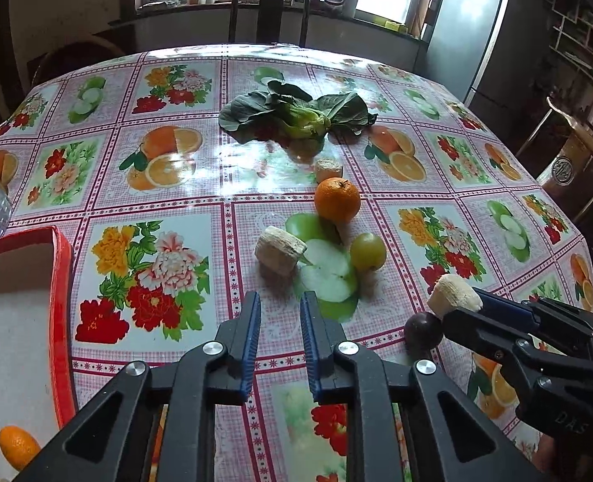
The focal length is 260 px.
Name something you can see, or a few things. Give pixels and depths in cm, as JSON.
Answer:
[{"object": "green round fruit", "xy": [368, 252], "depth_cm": 16.4}, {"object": "red box", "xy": [62, 293], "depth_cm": 10.5}, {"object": "chunk", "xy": [454, 293], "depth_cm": 12.1}, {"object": "dark purple fruit", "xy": [424, 330], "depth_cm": 14.0}, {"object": "chair", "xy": [269, 12], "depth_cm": 88.2}]

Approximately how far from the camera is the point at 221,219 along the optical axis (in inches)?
7.12

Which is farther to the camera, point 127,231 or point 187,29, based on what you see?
point 187,29

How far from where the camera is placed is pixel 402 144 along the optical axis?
0.281m

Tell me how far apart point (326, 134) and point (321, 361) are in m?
0.245

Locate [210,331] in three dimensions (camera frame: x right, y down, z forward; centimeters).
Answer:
(-4.8, 5.2, 13.5)

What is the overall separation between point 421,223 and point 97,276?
268 mm

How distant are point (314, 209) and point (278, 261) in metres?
0.065

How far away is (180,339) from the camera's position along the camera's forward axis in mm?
129

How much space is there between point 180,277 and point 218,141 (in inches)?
5.68

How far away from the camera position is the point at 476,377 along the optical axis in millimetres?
139

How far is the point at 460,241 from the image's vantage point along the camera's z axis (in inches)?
8.52

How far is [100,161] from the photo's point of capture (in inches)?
7.54

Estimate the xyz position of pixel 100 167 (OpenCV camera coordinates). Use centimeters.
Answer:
(-18.8, -7.0, 18.9)

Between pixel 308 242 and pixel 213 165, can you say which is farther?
pixel 213 165

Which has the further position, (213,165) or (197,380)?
(213,165)

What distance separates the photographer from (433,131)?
31.2 cm

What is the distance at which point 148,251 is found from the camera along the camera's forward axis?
155 millimetres
